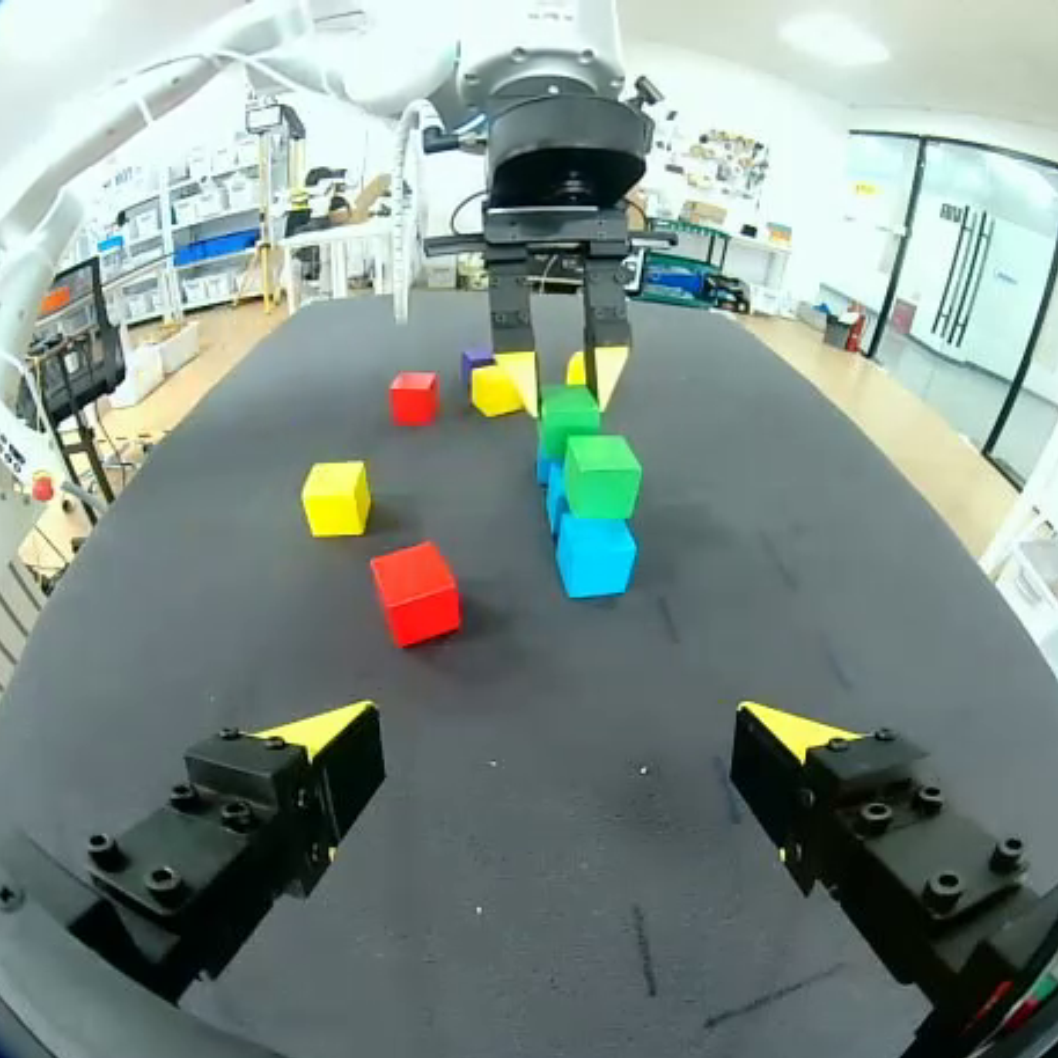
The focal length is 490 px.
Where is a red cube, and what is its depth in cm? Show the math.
Position in the image: (413, 577)
Edges: (403, 549), (432, 634)
Size in the image = sqrt((432 - 403)^2 + (634 - 549)^2) = 90 px
Physical size: about 3.9 cm
Depth = focal length * physical size / size in the image = 490 * 3.9 / 90 = 21.2 cm
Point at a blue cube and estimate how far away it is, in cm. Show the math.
Position in the image: (593, 554)
Edges: (592, 595), (599, 519)
Size in the image = sqrt((599 - 592)^2 + (595 - 519)^2) = 76 px
Physical size: about 3.7 cm
Depth = focal length * physical size / size in the image = 490 * 3.7 / 76 = 23.9 cm
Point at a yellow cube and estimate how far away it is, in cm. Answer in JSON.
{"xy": [336, 491], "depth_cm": 23.3}
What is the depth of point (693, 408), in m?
0.42
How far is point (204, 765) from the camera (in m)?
0.06
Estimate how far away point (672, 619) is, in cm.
23.4
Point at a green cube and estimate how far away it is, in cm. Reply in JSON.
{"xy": [603, 473], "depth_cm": 21.9}
